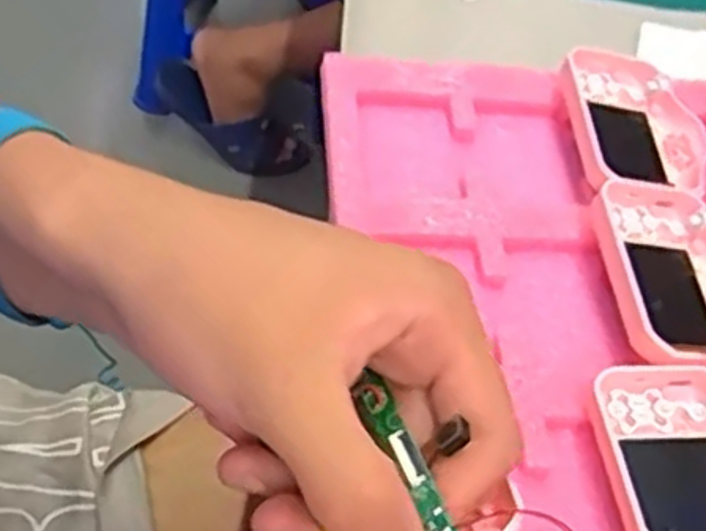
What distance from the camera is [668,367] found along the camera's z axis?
0.336 meters

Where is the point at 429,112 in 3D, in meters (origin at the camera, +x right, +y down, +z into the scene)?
(0.034, -0.068, 0.443)

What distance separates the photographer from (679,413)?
337 millimetres

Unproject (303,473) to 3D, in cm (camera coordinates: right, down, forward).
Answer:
(-1.2, 5.0, 23.0)

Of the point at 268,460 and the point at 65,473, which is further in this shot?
the point at 65,473

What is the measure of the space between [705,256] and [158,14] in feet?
3.876

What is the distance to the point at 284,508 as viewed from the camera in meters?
0.251

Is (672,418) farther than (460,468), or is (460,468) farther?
(672,418)

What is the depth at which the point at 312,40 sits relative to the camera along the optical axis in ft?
4.301

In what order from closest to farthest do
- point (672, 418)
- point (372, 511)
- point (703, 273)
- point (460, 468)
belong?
point (372, 511)
point (460, 468)
point (672, 418)
point (703, 273)

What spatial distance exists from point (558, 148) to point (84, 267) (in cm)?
25.0

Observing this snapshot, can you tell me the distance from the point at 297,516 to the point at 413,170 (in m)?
0.206

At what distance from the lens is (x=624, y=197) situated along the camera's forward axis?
40.0cm

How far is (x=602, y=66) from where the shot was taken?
1.490 feet

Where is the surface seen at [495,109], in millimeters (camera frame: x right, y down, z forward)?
(65, -70, 447)

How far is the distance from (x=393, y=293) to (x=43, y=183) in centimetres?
10.7

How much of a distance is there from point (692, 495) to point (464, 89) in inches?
8.37

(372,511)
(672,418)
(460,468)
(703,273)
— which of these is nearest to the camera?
(372,511)

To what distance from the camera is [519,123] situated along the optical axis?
446mm

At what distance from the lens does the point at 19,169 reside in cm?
28.5

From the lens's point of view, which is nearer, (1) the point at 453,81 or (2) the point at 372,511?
(2) the point at 372,511

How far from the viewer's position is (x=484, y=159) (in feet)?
1.416
